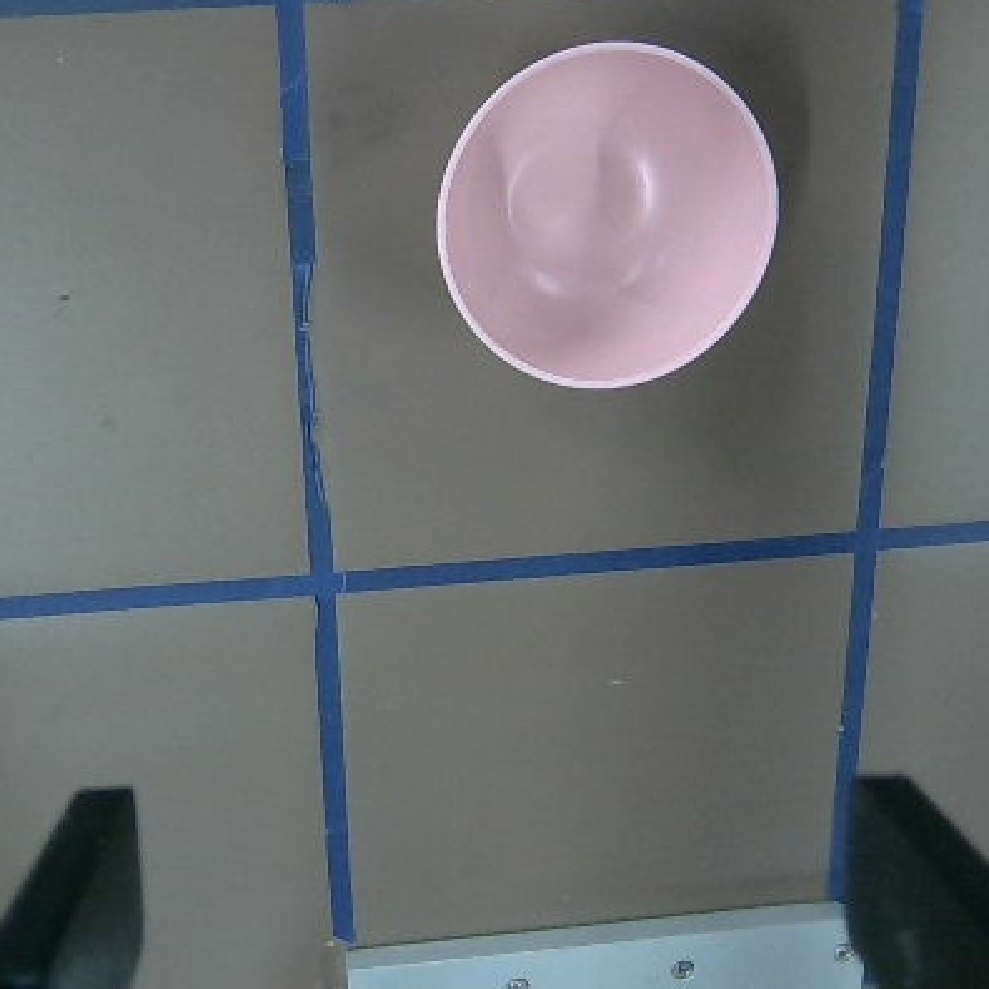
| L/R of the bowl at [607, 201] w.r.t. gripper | right |
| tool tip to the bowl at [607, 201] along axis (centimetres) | 30.1 |
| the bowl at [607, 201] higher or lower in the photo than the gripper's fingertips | higher |
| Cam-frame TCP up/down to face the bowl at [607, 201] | up |
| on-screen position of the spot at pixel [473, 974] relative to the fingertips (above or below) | below |
